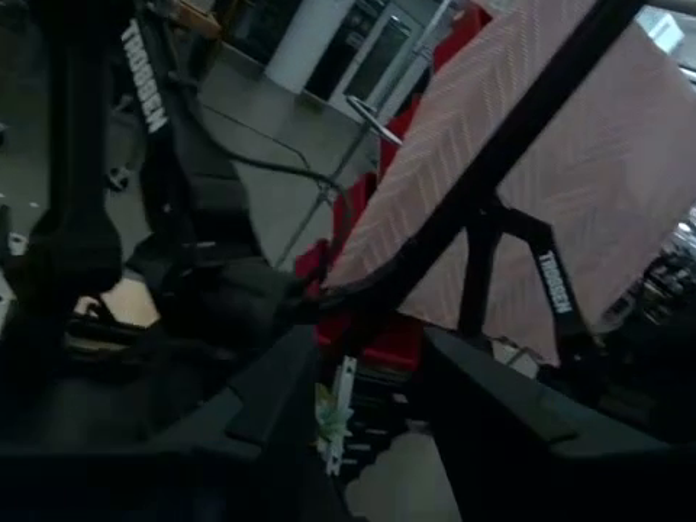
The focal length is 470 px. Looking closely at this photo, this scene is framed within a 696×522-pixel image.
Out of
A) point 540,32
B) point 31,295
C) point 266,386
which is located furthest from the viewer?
point 540,32

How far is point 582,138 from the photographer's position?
149.3 cm

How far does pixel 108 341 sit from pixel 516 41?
1.23 meters

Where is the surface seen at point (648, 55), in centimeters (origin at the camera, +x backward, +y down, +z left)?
(-142.8, -60.5, -88.4)

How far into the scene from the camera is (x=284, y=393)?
0.232ft

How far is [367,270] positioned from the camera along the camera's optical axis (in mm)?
1593

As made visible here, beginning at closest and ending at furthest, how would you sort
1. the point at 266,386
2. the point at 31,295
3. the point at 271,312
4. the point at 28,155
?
the point at 266,386
the point at 271,312
the point at 31,295
the point at 28,155

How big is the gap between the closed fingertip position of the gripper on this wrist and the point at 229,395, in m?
0.04

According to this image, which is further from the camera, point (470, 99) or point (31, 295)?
point (470, 99)

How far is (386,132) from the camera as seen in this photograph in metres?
1.46

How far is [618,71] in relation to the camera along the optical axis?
4.683 feet

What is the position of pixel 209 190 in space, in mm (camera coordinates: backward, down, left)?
(-350, -53, 105)

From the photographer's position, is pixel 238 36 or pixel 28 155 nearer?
pixel 28 155

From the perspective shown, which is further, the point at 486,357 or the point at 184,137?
the point at 184,137

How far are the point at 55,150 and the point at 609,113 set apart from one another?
5.063ft

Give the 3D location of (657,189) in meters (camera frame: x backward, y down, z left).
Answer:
(-1.633, -0.242, -1.040)

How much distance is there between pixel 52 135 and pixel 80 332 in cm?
22.7

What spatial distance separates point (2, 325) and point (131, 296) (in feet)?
0.59

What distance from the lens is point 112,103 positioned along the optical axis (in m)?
0.45

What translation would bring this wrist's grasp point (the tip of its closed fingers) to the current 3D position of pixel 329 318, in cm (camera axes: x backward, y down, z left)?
(-52.2, 5.7, 2.9)

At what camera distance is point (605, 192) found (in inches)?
62.47

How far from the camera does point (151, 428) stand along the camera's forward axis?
364 millimetres

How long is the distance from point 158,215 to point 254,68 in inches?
214.98

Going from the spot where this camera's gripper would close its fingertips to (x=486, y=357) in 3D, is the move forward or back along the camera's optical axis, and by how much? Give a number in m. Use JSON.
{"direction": "back", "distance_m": 0.020}

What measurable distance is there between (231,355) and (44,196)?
6.869 ft

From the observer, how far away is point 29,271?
1.405ft

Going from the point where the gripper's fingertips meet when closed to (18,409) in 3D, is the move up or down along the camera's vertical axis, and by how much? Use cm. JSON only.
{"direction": "down", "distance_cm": 12.4}
